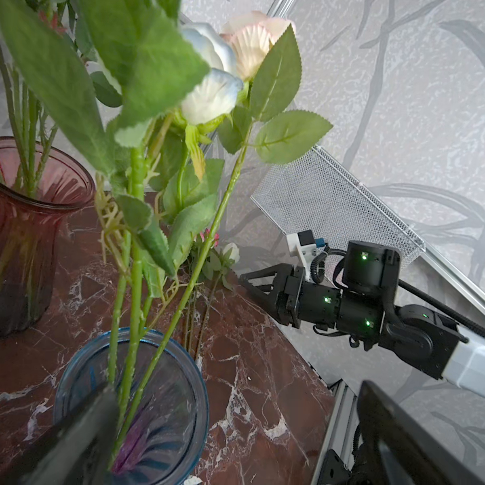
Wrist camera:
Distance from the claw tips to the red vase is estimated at 13 inches.
